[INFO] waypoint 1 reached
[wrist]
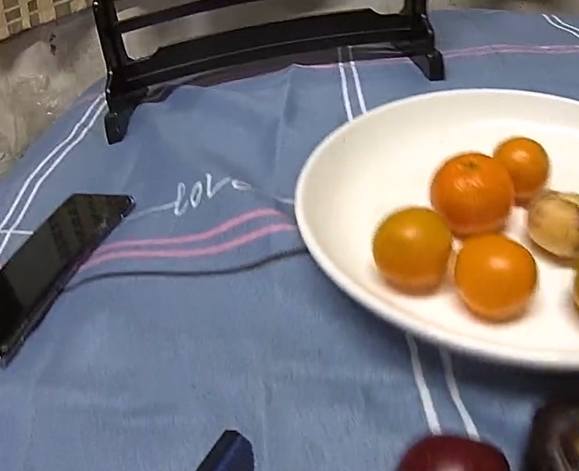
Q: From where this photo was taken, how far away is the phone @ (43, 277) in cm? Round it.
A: 30cm
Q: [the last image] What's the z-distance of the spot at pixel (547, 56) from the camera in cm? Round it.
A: 47cm
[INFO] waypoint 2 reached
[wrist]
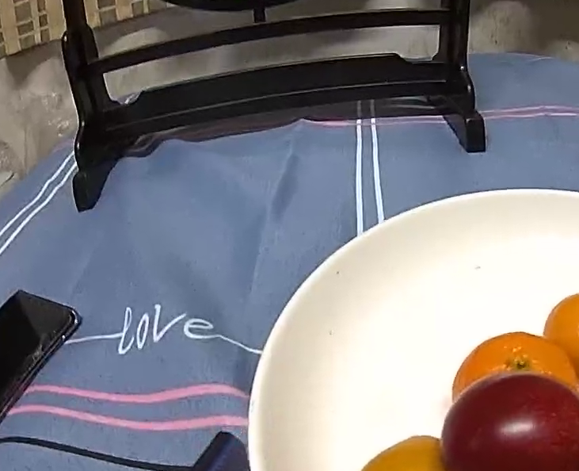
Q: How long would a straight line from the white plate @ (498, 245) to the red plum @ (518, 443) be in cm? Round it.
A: 15cm
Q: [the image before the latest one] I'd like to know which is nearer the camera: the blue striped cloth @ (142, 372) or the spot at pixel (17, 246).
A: The blue striped cloth @ (142, 372)
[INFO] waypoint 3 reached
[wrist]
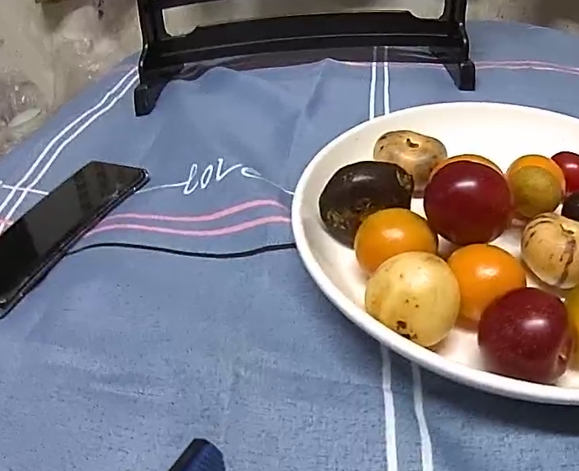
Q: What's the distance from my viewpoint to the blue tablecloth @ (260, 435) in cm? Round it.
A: 18cm
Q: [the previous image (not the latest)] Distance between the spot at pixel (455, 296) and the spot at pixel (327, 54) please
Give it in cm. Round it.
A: 92cm
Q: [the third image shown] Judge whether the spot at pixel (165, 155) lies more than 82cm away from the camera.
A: No
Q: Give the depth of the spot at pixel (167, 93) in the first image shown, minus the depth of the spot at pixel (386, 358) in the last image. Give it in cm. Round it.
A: 34cm
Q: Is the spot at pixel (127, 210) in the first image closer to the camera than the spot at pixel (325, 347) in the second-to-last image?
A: No
